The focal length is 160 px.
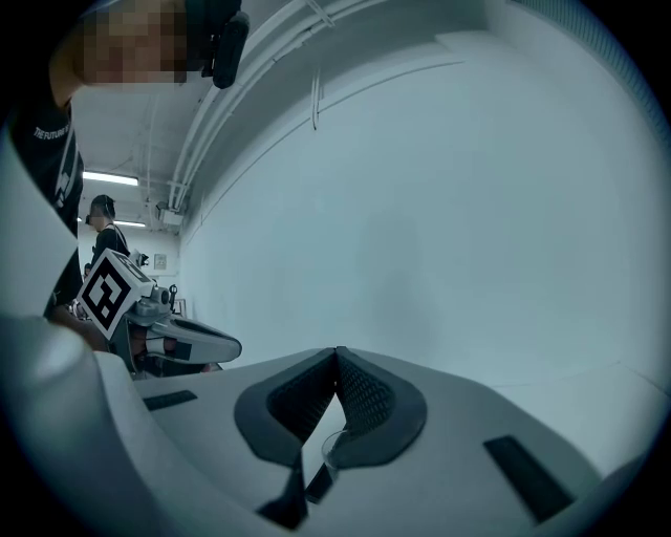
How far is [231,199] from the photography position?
4.358 feet

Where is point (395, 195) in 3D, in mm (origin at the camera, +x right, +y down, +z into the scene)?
(207, -256, 508)

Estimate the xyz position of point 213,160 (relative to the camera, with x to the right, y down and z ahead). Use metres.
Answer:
(-2.148, -1.876, 2.027)

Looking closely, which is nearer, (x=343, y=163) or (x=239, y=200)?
(x=343, y=163)

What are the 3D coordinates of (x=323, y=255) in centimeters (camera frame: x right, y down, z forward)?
(-5.6, -5.6, 67.0)

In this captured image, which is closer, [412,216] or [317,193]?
[412,216]

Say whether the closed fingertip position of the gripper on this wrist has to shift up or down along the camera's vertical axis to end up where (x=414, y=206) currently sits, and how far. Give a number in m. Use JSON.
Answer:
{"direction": "up", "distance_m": 0.259}

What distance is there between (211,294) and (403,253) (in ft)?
6.740

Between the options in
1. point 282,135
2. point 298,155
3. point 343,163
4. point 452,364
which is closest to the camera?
point 452,364

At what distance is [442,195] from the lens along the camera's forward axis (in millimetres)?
422

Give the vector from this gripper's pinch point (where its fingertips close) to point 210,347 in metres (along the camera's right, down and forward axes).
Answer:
(-0.130, 0.033, 0.028)

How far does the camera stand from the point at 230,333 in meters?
1.247

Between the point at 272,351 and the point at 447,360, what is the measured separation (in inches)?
35.87

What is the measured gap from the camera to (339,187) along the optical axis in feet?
2.098

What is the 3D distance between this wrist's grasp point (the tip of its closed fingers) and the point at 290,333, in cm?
76.1

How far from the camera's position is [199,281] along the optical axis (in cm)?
197.0

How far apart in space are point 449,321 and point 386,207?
1.402 ft

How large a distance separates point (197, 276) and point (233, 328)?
163.2 cm

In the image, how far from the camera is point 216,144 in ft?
6.311

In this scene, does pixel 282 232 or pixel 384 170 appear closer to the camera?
pixel 384 170

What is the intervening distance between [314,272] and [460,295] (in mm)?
558

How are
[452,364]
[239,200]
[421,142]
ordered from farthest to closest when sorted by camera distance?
[239,200] → [421,142] → [452,364]

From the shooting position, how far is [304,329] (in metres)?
0.719

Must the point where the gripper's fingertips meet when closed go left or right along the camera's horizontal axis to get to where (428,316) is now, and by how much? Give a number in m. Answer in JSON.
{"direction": "right", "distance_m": 0.290}

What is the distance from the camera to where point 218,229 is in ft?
4.871

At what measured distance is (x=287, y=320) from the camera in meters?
0.788

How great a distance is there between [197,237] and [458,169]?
10.878 ft
